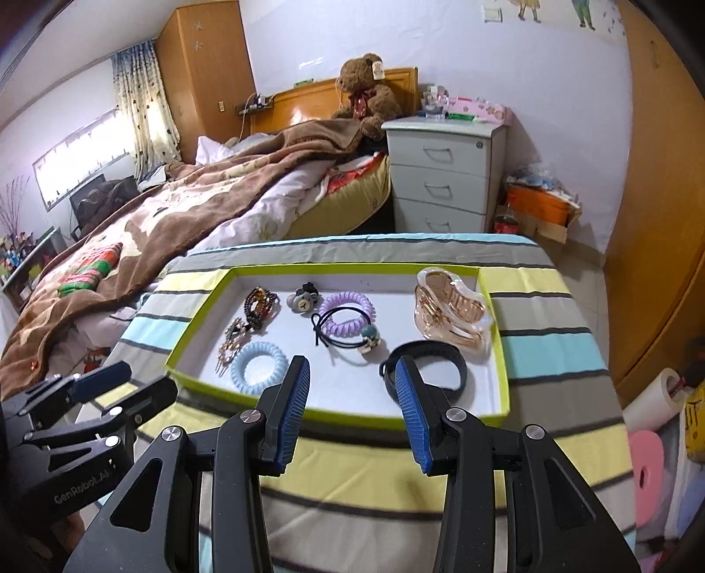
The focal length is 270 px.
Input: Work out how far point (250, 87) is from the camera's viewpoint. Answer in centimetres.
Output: 162.6
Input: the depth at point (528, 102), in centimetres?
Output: 76.3
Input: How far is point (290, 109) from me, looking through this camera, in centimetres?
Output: 151.4
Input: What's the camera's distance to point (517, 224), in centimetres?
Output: 88.3
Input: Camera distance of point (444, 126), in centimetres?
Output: 73.4
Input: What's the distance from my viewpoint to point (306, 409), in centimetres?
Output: 16.3
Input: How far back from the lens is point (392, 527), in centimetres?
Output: 12.1
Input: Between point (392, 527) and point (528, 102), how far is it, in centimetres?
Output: 140.1
